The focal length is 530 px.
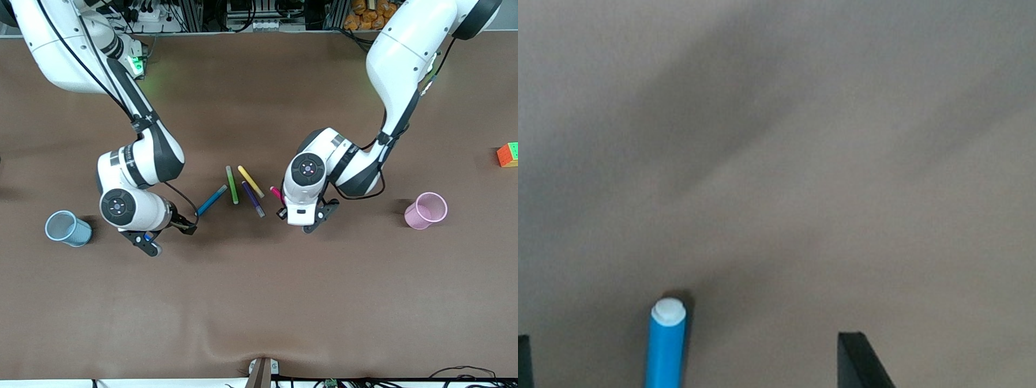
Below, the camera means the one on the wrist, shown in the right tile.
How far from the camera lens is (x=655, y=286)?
23.4cm

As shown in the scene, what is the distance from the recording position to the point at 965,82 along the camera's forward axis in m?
0.217

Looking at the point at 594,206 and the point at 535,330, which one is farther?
the point at 535,330

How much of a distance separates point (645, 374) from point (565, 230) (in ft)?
0.273

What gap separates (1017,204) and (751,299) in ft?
0.412

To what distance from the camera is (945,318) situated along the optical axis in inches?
10.53

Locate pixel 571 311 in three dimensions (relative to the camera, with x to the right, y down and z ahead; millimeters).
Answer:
(-92, 53, 233)

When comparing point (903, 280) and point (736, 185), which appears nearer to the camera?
point (736, 185)

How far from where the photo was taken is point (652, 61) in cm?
19.3

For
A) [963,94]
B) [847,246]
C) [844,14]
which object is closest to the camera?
[844,14]

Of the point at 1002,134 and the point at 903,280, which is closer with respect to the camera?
the point at 1002,134

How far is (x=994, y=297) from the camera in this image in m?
0.267

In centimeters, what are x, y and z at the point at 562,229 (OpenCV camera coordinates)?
(-9.0, 1.5, 21.5)

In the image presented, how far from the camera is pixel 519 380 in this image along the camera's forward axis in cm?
13.8

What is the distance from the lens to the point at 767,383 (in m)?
0.267

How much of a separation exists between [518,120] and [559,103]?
0.018 meters

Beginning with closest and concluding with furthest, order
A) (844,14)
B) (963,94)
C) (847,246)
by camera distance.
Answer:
(844,14), (963,94), (847,246)

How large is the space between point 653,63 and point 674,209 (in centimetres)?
6.2

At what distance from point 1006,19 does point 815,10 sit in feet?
0.248

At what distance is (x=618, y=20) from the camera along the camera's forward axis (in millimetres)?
184

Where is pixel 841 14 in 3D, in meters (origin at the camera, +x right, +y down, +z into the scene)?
(0.024, -0.068, 0.197)

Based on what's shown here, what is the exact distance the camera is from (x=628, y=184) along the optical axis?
0.212 m

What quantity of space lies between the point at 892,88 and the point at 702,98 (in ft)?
0.247
